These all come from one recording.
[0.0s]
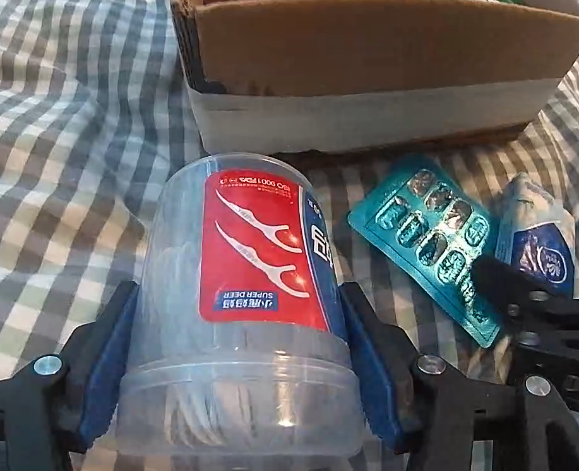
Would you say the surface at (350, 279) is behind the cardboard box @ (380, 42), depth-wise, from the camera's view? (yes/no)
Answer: yes
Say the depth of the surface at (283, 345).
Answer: 80 mm
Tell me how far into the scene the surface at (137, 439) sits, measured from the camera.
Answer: 72 mm
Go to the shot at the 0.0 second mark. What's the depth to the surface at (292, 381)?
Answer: 76 mm
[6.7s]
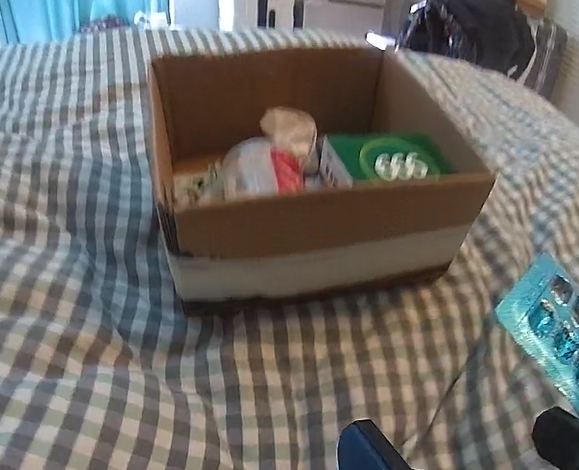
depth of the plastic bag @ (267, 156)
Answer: 310 mm
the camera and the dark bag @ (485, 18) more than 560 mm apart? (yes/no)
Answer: yes
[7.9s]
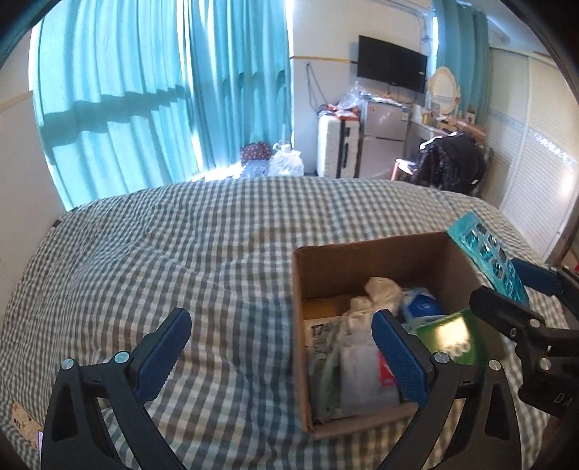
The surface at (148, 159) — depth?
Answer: 1078 mm
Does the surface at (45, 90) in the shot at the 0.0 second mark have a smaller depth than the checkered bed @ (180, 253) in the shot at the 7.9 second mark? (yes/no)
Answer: yes
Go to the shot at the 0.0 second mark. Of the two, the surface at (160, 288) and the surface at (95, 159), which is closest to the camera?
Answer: the surface at (160, 288)
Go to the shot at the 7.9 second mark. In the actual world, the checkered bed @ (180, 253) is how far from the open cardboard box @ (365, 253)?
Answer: 301 mm
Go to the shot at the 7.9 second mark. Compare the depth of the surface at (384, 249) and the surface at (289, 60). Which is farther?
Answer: the surface at (289, 60)
